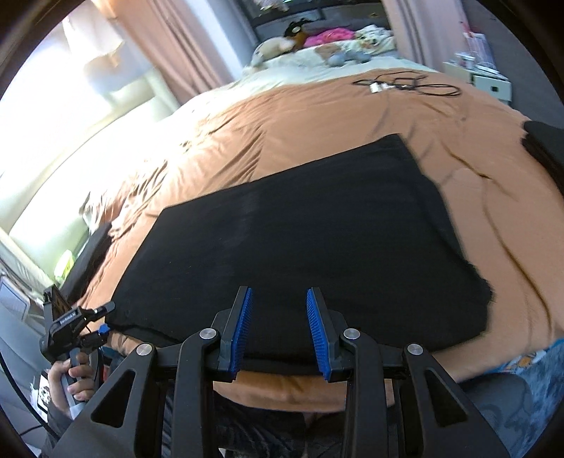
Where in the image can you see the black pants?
(302, 232)

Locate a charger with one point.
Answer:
[405,84]

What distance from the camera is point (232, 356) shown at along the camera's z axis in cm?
7.0

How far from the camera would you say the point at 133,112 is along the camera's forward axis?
1.02 metres

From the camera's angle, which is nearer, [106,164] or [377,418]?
[377,418]

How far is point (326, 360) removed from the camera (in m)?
0.07

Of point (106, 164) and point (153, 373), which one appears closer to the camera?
point (153, 373)

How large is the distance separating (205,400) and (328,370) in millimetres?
42

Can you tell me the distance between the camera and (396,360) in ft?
0.21

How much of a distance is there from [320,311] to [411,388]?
2.14 inches

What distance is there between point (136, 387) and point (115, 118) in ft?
4.78

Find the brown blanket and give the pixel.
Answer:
[317,112]

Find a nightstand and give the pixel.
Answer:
[490, 77]

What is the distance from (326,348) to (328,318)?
0.02m

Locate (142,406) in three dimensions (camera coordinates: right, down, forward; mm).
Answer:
(-38, 47, 40)

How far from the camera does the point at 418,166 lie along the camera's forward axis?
29.6 cm

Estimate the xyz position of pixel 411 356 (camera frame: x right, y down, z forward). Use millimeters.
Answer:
(46, 41, 61)

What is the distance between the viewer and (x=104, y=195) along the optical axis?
2.711ft

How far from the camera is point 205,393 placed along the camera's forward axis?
0.05 meters

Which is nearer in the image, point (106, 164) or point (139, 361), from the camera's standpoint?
point (139, 361)

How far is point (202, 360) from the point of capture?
0.207 ft
